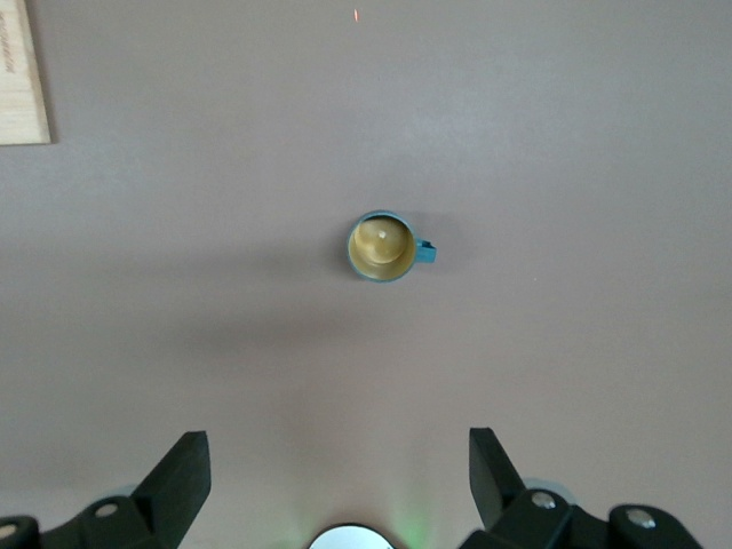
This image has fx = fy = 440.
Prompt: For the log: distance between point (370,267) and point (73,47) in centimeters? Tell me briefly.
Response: About 47.9cm.

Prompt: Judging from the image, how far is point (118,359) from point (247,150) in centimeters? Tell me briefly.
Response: roughly 36.9cm

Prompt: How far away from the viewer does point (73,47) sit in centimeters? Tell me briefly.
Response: Maybe 56.9cm.

